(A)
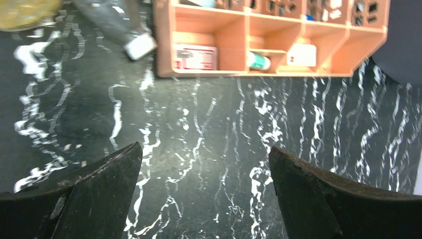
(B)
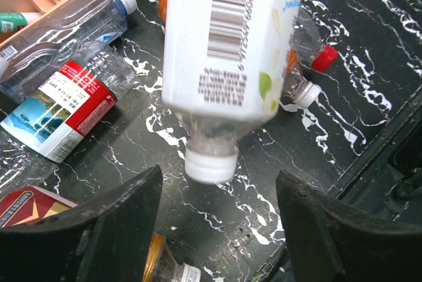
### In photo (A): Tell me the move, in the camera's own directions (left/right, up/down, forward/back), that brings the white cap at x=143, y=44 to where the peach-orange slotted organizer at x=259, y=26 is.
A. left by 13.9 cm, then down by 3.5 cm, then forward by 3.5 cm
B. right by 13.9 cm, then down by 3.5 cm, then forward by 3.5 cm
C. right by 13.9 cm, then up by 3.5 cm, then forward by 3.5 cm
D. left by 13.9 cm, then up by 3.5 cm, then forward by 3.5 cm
C. right by 13.9 cm, then up by 3.5 cm, then forward by 3.5 cm

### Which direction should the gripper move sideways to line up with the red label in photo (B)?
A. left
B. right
A. left

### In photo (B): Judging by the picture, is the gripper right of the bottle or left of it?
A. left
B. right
B. right

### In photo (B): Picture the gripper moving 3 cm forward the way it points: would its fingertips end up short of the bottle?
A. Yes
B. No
A. Yes

